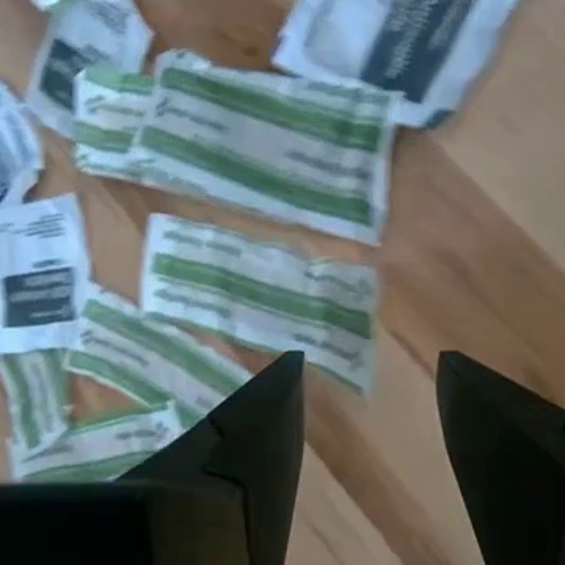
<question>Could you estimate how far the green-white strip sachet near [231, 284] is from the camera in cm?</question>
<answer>I'd say 15.9cm.</answer>
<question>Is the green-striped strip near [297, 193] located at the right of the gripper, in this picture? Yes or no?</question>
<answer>No.</answer>
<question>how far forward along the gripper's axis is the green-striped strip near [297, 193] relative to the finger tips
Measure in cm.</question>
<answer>It's 4.9cm.</answer>
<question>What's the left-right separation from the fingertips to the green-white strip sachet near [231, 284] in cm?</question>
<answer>About 4.1cm to the left, I think.</answer>
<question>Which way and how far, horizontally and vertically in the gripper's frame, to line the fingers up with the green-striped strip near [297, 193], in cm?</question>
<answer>It's 2.0cm to the left and 2.8cm up in the gripper's frame.</answer>
